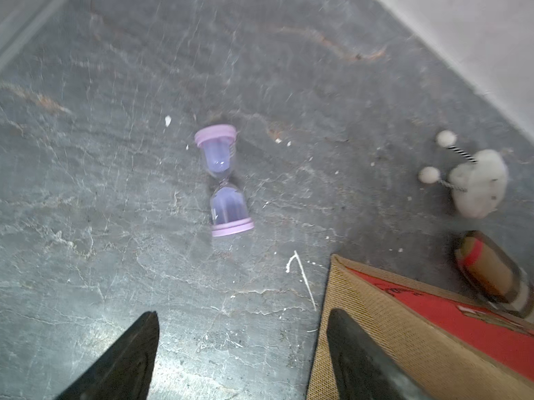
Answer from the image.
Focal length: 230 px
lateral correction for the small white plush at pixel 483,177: right
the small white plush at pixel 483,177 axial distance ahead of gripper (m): 0.221
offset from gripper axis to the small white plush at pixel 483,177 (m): right 0.319, down 0.029
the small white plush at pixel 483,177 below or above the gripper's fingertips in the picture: above
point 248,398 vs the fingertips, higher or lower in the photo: lower
